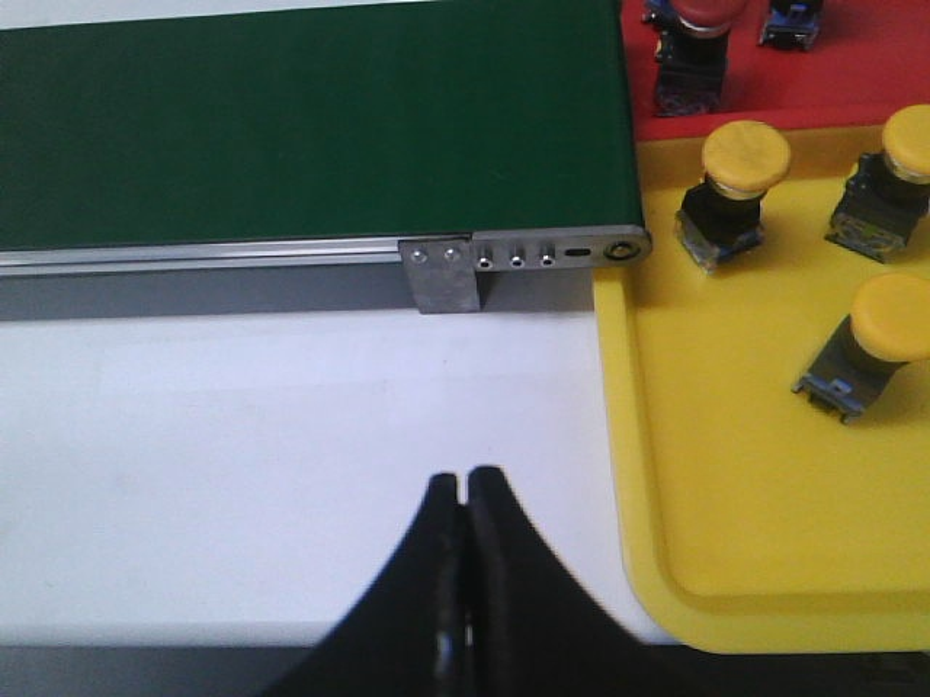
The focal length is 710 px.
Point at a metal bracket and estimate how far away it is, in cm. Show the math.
Location: (443, 267)
Opposite edges: (407, 278), (647, 254)
Size in the image = √((647 - 407)² + (278 - 254)²) = 241 px
Actual size ≈ 11.5 cm
Depth = focal length · actual size / size in the image = 710 · 11.5 / 241 = 33.9 cm
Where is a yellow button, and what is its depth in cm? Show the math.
Location: (890, 312)
Opposite edges: (890, 273), (890, 360)
Size in the image = 360 - 273 = 87 px
Actual size ≈ 3.5 cm
Depth = focal length · actual size / size in the image = 710 · 3.5 / 87 = 28.6 cm
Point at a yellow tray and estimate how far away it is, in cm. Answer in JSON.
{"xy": [776, 522], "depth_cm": 31.7}
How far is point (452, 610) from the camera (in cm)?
7.6
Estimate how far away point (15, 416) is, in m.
0.38
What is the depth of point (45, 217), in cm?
34.9
